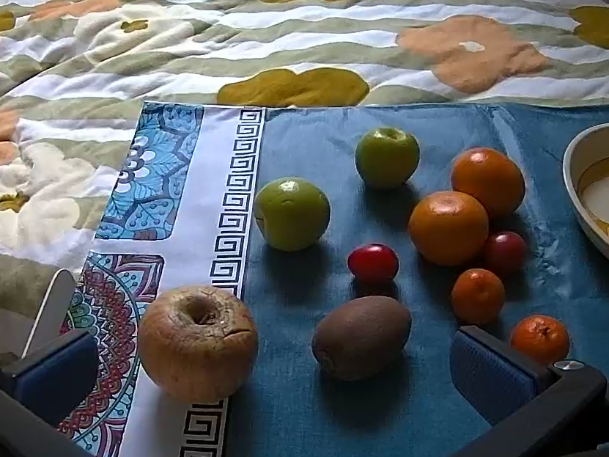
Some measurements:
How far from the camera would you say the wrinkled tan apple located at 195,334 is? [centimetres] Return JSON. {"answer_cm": 29.3}
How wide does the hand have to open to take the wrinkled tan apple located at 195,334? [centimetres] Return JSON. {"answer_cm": 6.8}
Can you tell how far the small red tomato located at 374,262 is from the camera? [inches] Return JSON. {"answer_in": 14.6}
